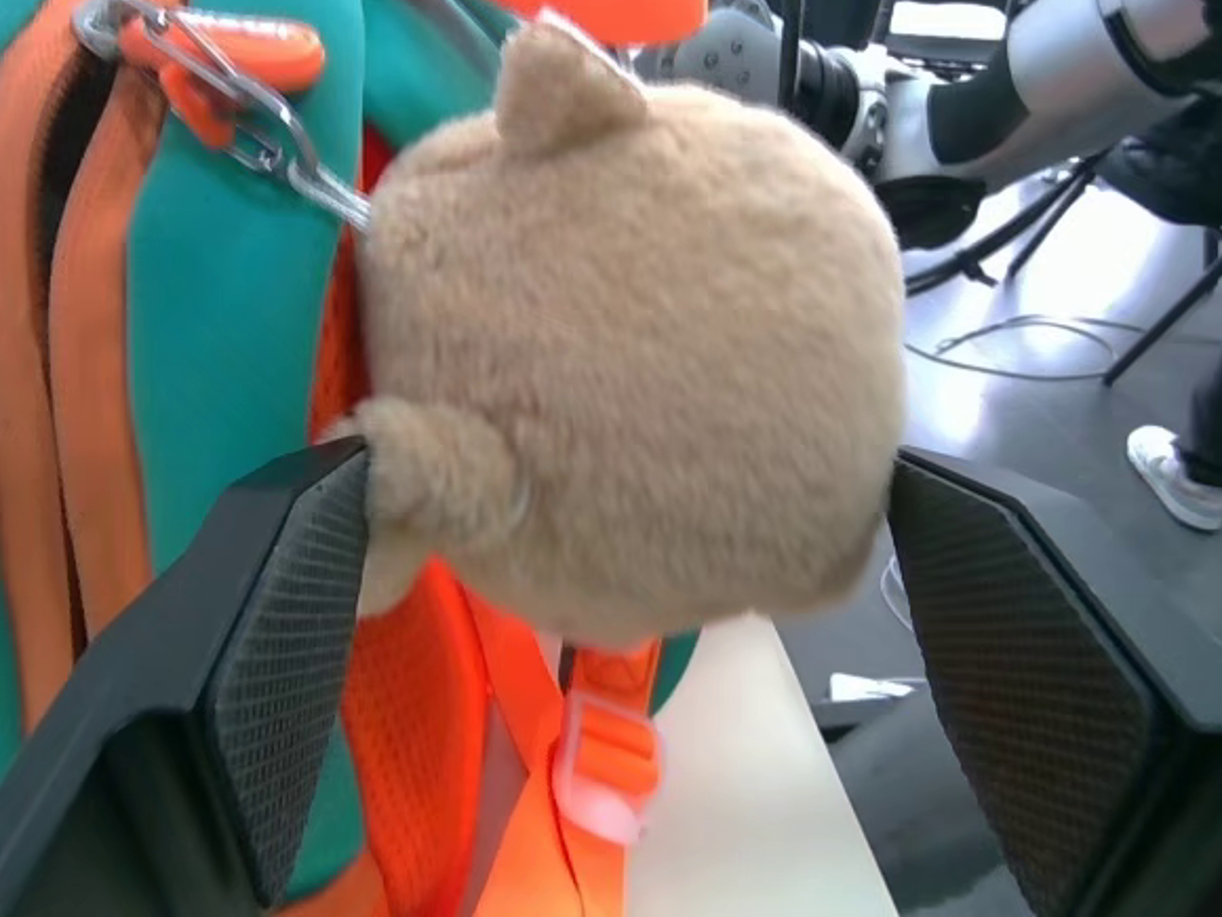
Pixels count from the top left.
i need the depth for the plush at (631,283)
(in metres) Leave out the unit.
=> 0.094
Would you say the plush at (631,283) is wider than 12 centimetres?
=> no
